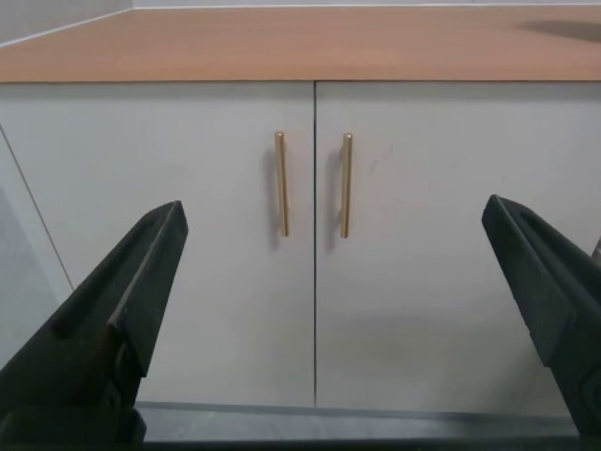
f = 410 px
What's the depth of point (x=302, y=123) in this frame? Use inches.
19.4 inches

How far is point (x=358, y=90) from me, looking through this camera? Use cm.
46.7 centimetres

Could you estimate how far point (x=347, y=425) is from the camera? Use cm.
89.3 centimetres

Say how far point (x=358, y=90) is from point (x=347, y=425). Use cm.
74.2 centimetres

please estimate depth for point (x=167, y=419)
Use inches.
36.1 inches

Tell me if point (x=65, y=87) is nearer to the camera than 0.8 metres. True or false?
True

